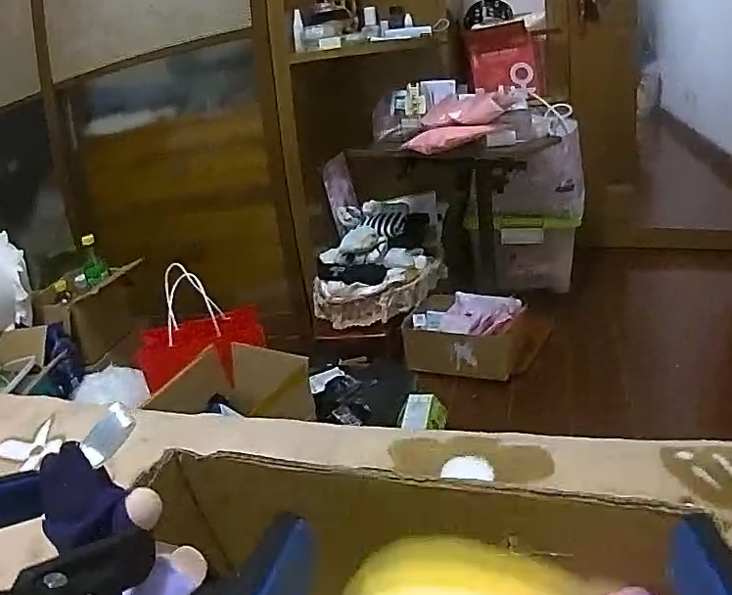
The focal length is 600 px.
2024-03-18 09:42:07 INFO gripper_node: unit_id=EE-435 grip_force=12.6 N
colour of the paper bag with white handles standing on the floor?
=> bright red
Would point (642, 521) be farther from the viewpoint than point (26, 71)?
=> no
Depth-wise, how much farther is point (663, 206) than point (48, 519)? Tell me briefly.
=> by 163.3 cm
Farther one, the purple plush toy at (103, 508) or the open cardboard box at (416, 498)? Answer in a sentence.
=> The open cardboard box sits farther back.
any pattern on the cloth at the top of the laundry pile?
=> Yes, one piece has black and white stripes.
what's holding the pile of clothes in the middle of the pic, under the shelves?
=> It's a basket with a light-coloured, ruffled-looking lining.
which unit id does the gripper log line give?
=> The log gives the unit id as EE-435.
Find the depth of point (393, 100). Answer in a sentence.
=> I'd estimate 127.4 cm.
